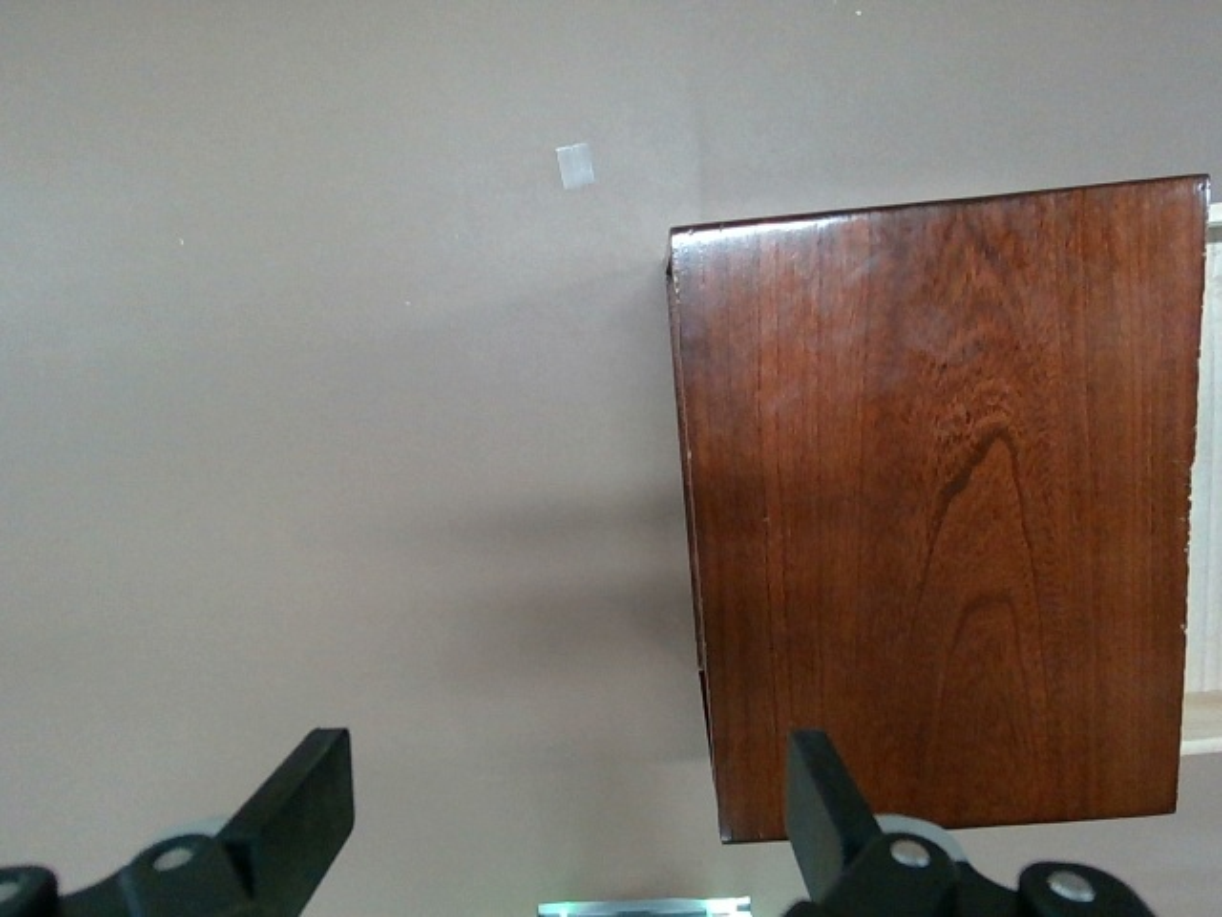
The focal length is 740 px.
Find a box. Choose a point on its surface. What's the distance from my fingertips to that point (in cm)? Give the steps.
Where the fingertips would meet: pixel (570, 746), depth ≈ 16.4 cm
Box: pixel (946, 505), depth ≈ 38.2 cm
Ahead = object depth - fingertip depth = 38.2 - 16.4 = 21.8 cm
Right of the fingertips ≈ 18.1 cm
Down from the fingertips ≈ -4.2 cm
Distance = √(ahead² + right² + down²) = √(21.8² + 18.1² + (-4.2)²) = 28.6 cm
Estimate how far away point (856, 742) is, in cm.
41.0
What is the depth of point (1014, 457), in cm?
37.6
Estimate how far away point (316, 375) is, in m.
0.589
